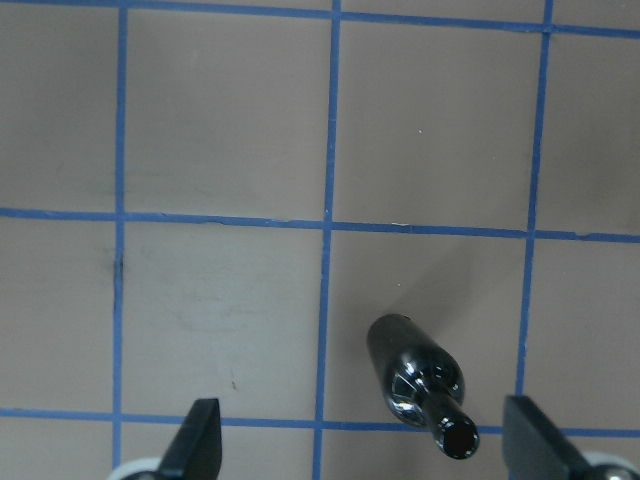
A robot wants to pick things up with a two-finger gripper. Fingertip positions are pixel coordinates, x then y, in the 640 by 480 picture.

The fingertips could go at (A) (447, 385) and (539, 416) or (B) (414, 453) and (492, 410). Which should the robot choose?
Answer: B

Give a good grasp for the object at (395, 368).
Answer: [[413, 457], [465, 372]]

